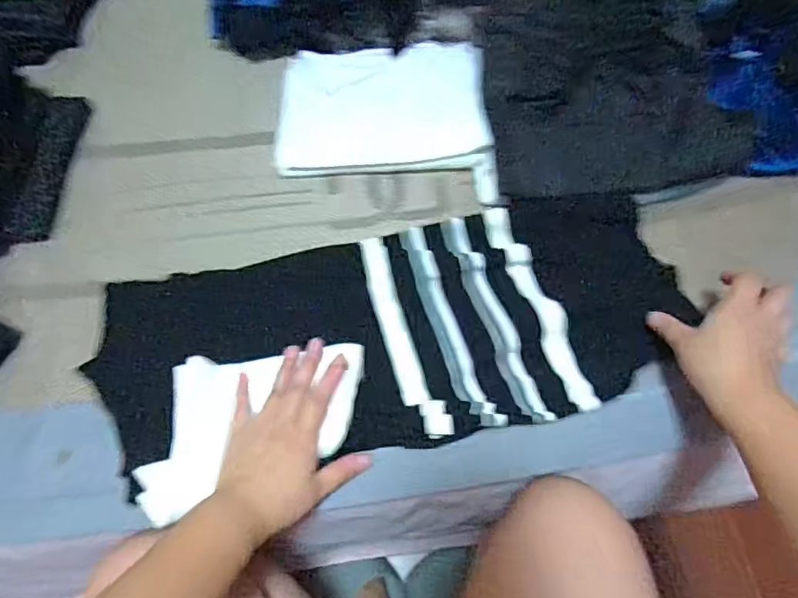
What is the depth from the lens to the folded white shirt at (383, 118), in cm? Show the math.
Opposite edges: (274, 139), (491, 129)
True size across the line of sight ≈ 27.4 cm
Size in pixels = √((491 − 274)² + (139 − 129)²) = 217 px
Focal length ≈ 550 px
Depth = focal length × true size ÷ size in pixels = 550 × 27.4 ÷ 217 = 69.4 cm
